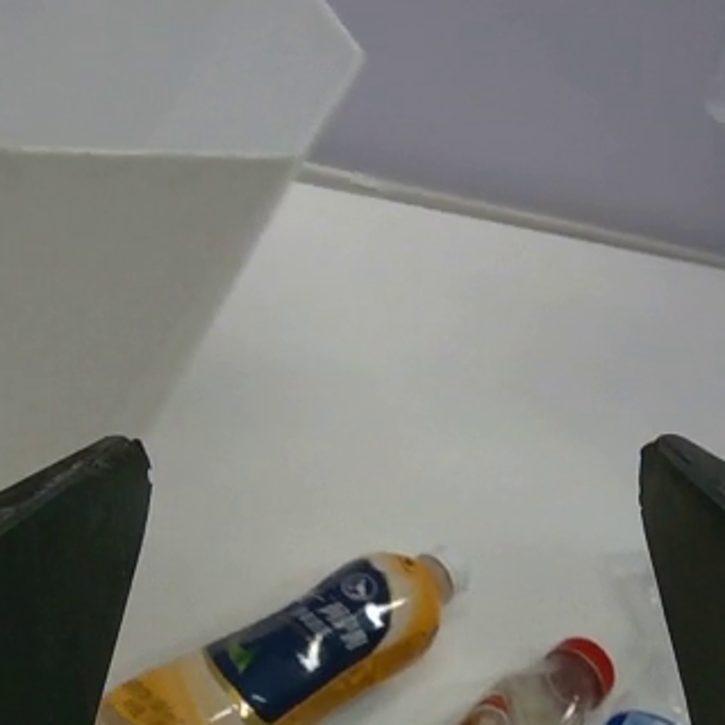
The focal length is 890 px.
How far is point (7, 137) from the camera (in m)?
0.409
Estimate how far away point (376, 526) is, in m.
0.552
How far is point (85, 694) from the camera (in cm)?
12.4
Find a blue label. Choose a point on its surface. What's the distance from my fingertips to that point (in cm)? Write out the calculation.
Where the fingertips would meet: at (394, 450), depth ≈ 14.9 cm
Blue label: at (282, 657), depth ≈ 40.5 cm
Ahead = object depth − fingertip depth = 40.5 − 14.9 = 25.6 cm
Right of the fingertips ≈ -6.1 cm
Down from the fingertips ≈ 12.3 cm
Distance = √(ahead² + right² + down²) = √(25.6² + (-6.1)² + 12.3²) = 29.0 cm
